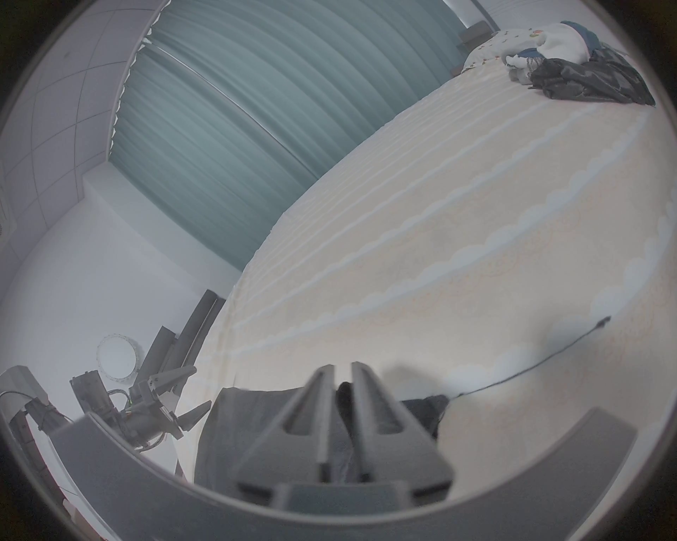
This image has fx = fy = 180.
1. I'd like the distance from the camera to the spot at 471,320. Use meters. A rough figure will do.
Depth: 0.09 meters.
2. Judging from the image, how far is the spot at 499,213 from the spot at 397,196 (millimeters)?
Estimated: 148 millimeters.
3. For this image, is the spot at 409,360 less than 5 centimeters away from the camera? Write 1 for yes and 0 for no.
0
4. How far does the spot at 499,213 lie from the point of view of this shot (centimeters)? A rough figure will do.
11 centimeters, roughly.
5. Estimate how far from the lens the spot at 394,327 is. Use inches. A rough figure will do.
5 inches, roughly.
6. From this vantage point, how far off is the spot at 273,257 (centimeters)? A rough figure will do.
I'd estimate 57 centimeters.
